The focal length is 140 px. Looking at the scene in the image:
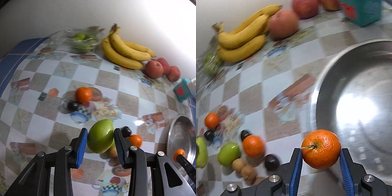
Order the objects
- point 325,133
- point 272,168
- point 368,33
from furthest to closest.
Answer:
point 368,33
point 272,168
point 325,133

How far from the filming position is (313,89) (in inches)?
7.45

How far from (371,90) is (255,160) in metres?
0.221

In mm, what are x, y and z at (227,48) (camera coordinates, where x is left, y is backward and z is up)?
(198, -361, 147)

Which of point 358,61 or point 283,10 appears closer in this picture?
point 358,61

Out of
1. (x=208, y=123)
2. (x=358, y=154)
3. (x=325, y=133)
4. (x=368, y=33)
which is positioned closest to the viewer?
(x=325, y=133)

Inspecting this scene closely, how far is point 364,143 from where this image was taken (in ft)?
0.519

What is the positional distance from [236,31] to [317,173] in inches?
15.70

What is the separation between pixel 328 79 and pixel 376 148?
0.375ft

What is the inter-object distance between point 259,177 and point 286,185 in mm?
163

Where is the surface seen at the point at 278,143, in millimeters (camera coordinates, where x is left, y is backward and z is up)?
(25, -213, -70)

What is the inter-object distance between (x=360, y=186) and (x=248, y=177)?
0.611ft

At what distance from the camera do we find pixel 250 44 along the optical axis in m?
0.334

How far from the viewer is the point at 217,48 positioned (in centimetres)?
37.2

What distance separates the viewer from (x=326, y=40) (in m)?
0.266

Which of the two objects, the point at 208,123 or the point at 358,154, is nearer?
the point at 358,154

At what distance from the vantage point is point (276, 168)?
18.6 centimetres

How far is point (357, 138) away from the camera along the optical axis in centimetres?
16.5

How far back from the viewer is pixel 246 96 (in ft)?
0.952

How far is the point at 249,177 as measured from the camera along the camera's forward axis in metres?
0.191

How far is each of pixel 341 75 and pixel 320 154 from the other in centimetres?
13.2

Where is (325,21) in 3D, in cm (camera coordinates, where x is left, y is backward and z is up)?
(-6.7, -30.0, 18.6)
